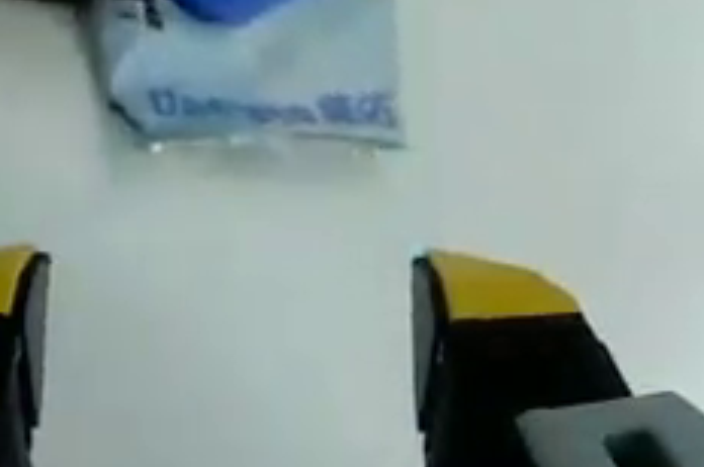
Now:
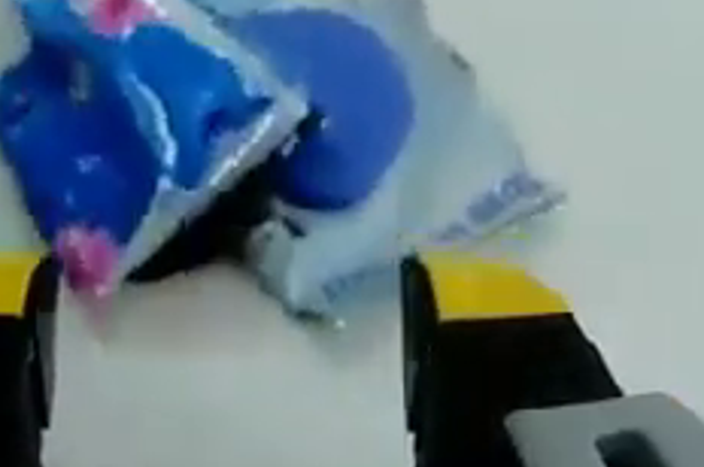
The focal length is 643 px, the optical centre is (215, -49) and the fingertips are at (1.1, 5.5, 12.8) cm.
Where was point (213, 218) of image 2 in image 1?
out of view
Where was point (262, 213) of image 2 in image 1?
out of view
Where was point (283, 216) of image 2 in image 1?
out of view
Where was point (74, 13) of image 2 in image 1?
out of view
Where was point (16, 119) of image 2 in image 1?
out of view
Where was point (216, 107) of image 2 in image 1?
out of view
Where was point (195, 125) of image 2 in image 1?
out of view
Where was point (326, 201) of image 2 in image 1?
[194, 7]
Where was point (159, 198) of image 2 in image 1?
out of view
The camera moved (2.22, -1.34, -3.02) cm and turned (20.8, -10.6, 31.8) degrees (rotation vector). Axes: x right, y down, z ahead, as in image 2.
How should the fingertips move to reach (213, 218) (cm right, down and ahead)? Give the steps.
In image 1: out of view, so can't triangulate
Estimated depth ≈ 22.2 cm
Right of the camera ≈ -0.1 cm
Down from the camera ≈ 9.8 cm
From the fingertips = (right, down, depth) - fingertips = (-0.1, 9.8, 22.2) - (1.1, 5.5, 12.8) = (-1.2, 4.3, 9.4) cm
Is that point where the fingertips would close? no
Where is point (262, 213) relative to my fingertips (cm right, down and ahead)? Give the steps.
In image 1: out of view, so can't triangulate
Estimated depth ≈ 22.2 cm
Right of the camera ≈ 1.7 cm
Down from the camera ≈ 9.7 cm
From the fingertips = (right, down, depth) - fingertips = (1.7, 9.7, 22.2) - (1.1, 5.5, 12.8) = (0.6, 4.2, 9.4) cm
Is that point where the fingertips would close? no
